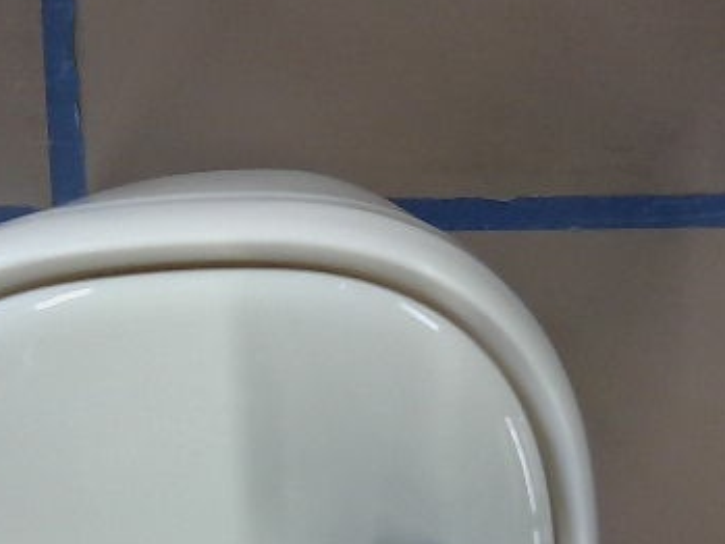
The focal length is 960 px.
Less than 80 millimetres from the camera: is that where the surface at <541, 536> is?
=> no
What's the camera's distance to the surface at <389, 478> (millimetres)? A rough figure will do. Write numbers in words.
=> one hundred fifty-one millimetres
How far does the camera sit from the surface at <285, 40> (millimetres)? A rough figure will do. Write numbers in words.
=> two hundred sixty-six millimetres
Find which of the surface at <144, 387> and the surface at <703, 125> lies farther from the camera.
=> the surface at <703, 125>
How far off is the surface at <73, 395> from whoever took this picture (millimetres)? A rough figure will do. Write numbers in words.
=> one hundred forty-four millimetres
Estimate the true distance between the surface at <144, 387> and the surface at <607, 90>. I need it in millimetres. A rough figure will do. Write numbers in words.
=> one hundred seventy-nine millimetres
